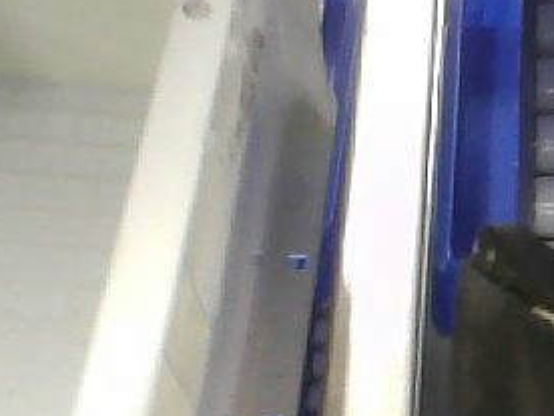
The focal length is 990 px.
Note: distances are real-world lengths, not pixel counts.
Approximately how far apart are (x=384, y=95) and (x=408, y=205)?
0.158 feet

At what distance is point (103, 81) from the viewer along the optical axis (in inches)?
19.13

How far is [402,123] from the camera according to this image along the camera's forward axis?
36.1 centimetres

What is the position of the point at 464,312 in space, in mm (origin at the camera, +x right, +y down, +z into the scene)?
(24, 13, 124)

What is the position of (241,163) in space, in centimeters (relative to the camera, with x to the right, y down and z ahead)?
(-0.9, -1.1, 25.4)

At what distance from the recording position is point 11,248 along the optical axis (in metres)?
0.524

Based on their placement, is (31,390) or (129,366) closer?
(129,366)

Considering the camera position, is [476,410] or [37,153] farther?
[37,153]

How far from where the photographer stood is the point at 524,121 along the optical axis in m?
0.473

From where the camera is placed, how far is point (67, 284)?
0.505 meters

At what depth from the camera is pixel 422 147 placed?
1.242ft

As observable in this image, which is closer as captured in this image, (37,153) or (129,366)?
(129,366)

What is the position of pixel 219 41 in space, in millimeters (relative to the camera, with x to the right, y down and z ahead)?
(-13, -39, 237)

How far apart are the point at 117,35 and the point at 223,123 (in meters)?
0.237

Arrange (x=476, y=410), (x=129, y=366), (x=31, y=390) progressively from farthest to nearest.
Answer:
1. (x=31, y=390)
2. (x=129, y=366)
3. (x=476, y=410)

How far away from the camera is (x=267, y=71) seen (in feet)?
0.917

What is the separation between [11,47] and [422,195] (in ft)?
0.726

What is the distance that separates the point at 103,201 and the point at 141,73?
86 mm

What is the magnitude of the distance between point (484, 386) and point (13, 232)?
443 millimetres

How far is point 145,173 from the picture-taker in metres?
0.221

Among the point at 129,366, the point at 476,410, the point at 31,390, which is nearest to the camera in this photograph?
the point at 476,410

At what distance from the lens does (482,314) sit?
11.6 centimetres

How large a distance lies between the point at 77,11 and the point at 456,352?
1.178 feet
